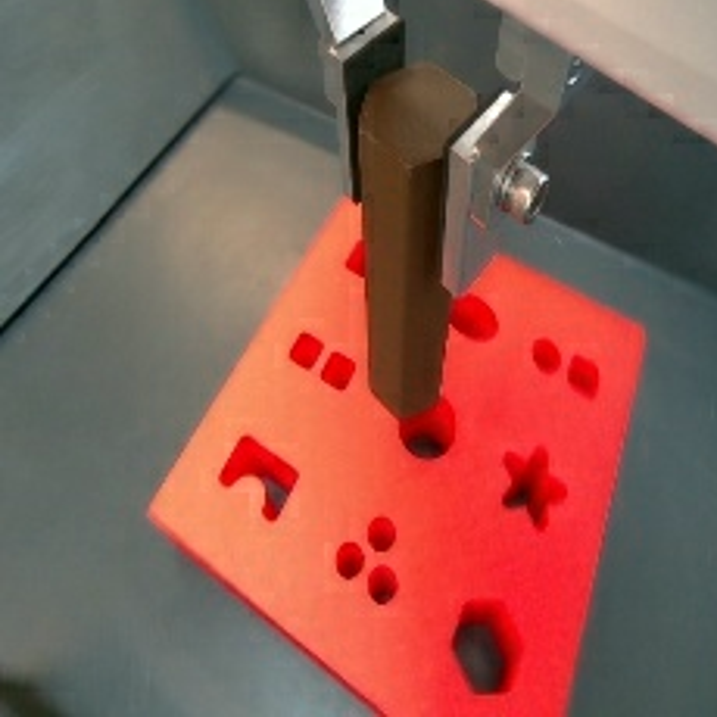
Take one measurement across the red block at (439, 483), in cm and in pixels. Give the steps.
Actual size: about 23.2 cm
Edges: (229, 378), (597, 562)
Size in pixels = sqrt((597 - 229)^2 + (562 - 378)^2) = 411 px
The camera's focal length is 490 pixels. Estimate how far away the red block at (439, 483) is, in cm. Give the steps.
Depth = focal length * actual size / size in pixels = 490 * 23.2 / 411 = 27.7 cm
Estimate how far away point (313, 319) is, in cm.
33.3
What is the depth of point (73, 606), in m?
0.298
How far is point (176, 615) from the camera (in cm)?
29.5
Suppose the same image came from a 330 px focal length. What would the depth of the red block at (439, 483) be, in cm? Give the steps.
Depth = focal length * actual size / size in pixels = 330 * 23.2 / 411 = 18.6 cm
